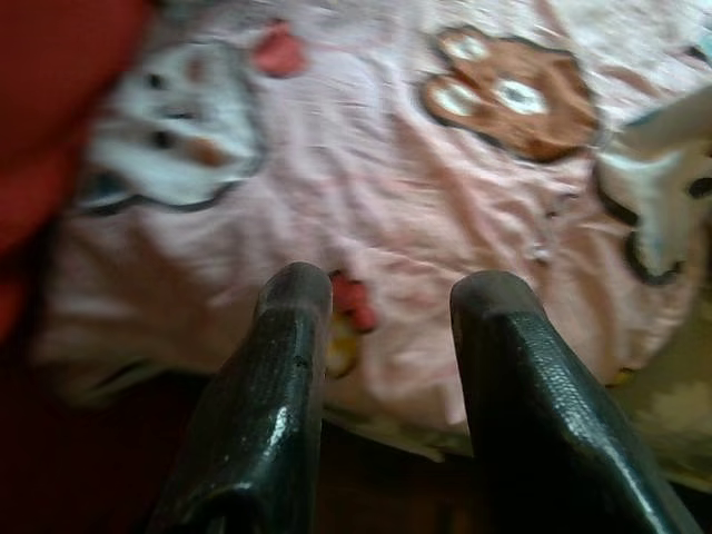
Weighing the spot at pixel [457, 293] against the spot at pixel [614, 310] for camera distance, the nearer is the spot at pixel [457, 293].
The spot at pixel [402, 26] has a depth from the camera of 0.537 m.
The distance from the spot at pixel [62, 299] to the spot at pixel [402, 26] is 0.467 m.
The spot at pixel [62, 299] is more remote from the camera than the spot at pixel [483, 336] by 0.300 m.
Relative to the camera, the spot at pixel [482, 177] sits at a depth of 0.436 m.
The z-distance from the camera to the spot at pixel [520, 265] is 0.371 m.
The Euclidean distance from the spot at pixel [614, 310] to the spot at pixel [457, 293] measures 0.315 m.
